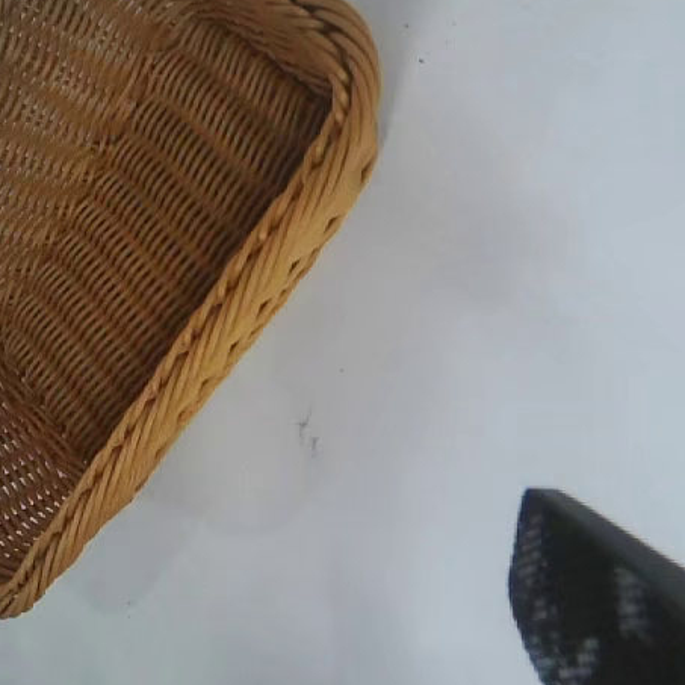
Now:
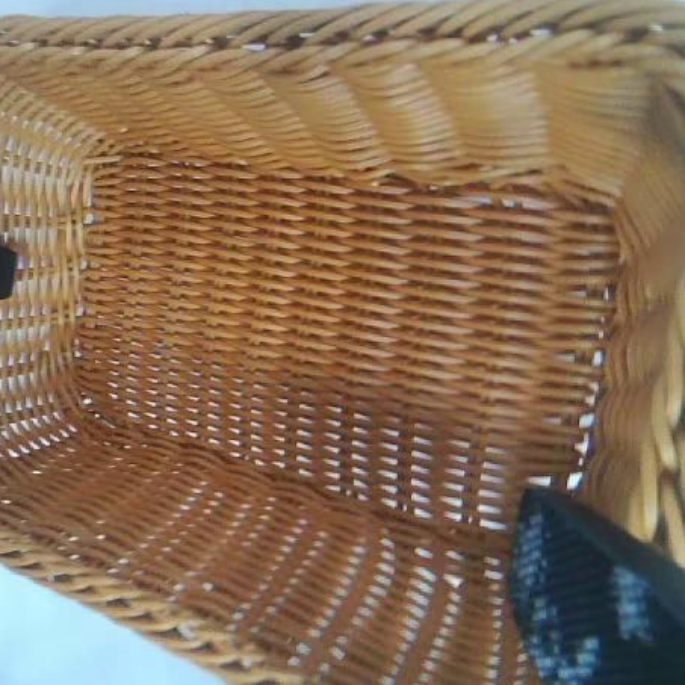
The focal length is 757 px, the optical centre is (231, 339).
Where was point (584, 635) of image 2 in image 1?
on the gripper
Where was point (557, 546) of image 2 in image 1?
on the gripper
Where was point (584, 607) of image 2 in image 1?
on the gripper
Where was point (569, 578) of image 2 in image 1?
on the gripper
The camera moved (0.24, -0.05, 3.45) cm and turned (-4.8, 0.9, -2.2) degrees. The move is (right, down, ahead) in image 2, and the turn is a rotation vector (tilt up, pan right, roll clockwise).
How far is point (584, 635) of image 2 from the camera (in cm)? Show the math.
In image 1: it moves with the camera, so can't triangulate
Estimated depth ≈ 9.9 cm
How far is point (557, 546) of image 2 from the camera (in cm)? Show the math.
In image 1: it moves with the camera, so can't triangulate
Estimated depth ≈ 10.6 cm
